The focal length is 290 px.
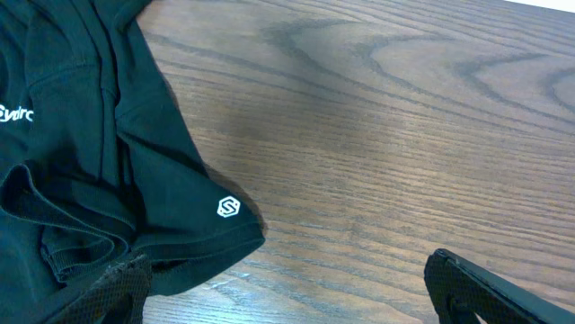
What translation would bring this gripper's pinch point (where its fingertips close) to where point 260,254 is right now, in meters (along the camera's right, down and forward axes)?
(-0.024, 0.044, 0.153)

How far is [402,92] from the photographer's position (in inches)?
11.64

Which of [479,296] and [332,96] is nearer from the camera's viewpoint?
[479,296]

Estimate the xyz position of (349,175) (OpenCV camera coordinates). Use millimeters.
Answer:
(55, 12, 271)

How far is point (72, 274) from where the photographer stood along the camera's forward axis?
208mm

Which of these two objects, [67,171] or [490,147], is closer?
[67,171]

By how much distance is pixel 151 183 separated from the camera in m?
0.24

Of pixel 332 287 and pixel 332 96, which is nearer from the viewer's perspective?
pixel 332 287

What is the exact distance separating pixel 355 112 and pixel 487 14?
8.04 inches

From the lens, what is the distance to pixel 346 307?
244mm

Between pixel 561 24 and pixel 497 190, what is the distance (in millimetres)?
222

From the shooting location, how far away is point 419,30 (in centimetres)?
31.5

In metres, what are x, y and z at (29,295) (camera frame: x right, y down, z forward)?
(-0.186, 0.095, 0.207)

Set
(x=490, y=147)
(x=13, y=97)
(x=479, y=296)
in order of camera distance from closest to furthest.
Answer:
(x=479, y=296)
(x=13, y=97)
(x=490, y=147)

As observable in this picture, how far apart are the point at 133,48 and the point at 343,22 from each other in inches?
8.34

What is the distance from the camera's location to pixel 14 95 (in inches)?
9.55

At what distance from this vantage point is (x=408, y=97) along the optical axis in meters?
0.29

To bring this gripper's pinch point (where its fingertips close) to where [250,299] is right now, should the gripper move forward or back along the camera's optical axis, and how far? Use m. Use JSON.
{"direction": "forward", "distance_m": 0.144}

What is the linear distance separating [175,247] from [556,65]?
43.3cm

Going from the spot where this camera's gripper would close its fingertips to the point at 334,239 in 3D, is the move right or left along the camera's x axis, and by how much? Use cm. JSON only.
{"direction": "right", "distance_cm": 4.0}

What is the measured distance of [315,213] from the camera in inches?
10.23

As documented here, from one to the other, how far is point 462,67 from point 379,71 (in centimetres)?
9.3

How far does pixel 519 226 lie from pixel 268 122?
0.26 metres

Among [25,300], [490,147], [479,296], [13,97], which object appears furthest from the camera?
[490,147]

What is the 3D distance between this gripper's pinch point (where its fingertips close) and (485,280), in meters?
0.06

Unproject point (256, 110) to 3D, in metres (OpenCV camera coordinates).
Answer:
(-0.032, -0.050, 0.278)

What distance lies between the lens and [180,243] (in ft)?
0.76
